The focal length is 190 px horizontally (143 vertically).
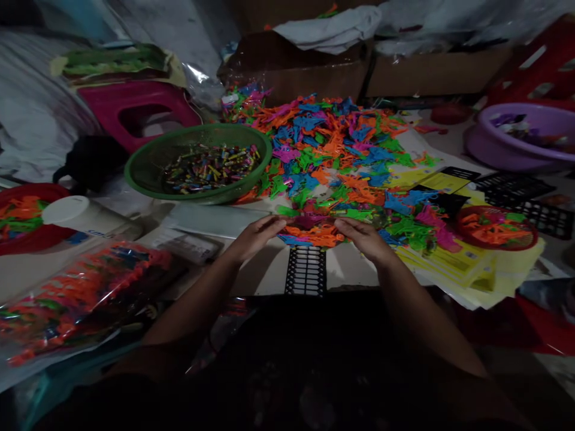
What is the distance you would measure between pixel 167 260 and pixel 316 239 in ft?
0.979

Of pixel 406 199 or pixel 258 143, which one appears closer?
pixel 406 199

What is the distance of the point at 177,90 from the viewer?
22.68 inches

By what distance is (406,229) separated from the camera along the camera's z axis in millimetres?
434

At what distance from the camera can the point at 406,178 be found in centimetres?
56.8

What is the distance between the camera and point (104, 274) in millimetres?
324

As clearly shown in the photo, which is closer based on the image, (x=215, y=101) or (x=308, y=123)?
(x=308, y=123)

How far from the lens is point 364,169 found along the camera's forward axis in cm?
59.7

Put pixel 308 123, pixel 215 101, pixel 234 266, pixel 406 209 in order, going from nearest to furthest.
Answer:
1. pixel 234 266
2. pixel 406 209
3. pixel 308 123
4. pixel 215 101

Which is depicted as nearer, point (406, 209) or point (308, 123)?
point (406, 209)

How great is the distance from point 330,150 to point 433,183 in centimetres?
31.2

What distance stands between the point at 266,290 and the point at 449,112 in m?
1.074

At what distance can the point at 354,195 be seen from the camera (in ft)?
1.643

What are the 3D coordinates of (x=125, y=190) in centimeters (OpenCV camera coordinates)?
(-45.3, -9.3, 52.6)

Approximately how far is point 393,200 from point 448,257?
19.8 cm

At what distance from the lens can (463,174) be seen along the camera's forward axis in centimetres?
54.8

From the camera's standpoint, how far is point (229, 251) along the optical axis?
1.013ft

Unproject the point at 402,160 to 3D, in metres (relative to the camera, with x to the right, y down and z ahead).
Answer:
(0.363, -0.228, 0.601)

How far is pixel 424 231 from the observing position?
1.438 feet

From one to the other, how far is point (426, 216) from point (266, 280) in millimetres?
414

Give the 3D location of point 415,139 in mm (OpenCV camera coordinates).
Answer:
(463, -362, 691)

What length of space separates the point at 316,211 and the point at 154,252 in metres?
0.361

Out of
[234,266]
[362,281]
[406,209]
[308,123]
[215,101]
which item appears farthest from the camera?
[215,101]
